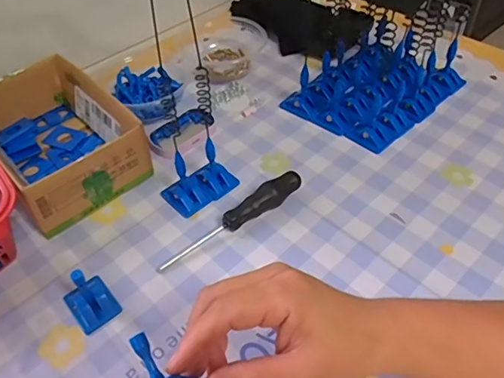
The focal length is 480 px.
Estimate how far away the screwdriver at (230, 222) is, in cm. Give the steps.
Edge pixels: (162, 271), (291, 170)
True size across the view ~ 15.3 cm
Size in pixels = sqrt((291 - 162)**2 + (271 - 170)**2) = 164 px
Distance from the camera = focal length * true size / size in pixels = 480 * 15.3 / 164 = 44.8 cm
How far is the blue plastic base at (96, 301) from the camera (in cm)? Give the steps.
Edge pixels: (71, 272), (107, 322)
True size across the view ~ 5.0 cm
Size in pixels = sqrt((107 - 71)**2 + (322 - 272)**2) = 62 px
Distance from the camera = focal length * true size / size in pixels = 480 * 5.0 / 62 = 38.7 cm
